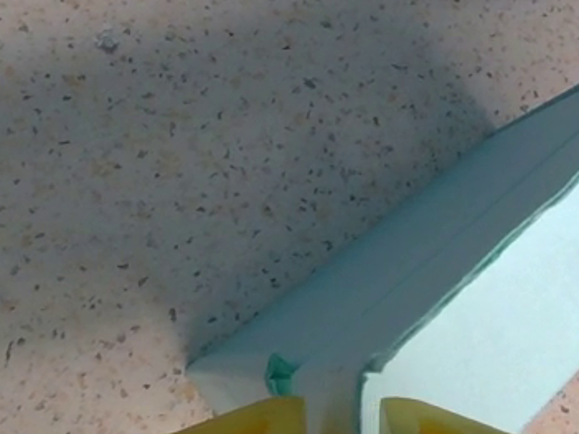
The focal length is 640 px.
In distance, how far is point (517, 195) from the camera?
12.7 centimetres

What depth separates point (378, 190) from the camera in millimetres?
240

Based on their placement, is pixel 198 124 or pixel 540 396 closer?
pixel 540 396

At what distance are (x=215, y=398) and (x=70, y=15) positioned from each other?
0.440 feet

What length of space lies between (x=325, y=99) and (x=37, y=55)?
0.100m

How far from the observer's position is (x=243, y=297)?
0.717ft

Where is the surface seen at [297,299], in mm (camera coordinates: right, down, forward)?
(3, 25, 195)

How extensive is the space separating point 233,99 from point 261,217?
4.3 cm

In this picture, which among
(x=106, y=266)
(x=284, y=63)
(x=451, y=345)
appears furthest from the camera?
(x=284, y=63)

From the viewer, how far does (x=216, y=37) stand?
0.232 m

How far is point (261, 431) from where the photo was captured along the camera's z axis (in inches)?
3.16

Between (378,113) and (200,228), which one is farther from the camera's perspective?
(378,113)

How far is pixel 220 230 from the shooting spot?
220mm

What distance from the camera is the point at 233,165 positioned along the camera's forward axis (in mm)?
225

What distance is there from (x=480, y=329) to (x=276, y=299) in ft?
0.346

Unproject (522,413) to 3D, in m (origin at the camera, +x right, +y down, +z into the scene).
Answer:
(0.047, 0.040, 0.128)

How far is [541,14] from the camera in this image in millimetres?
281
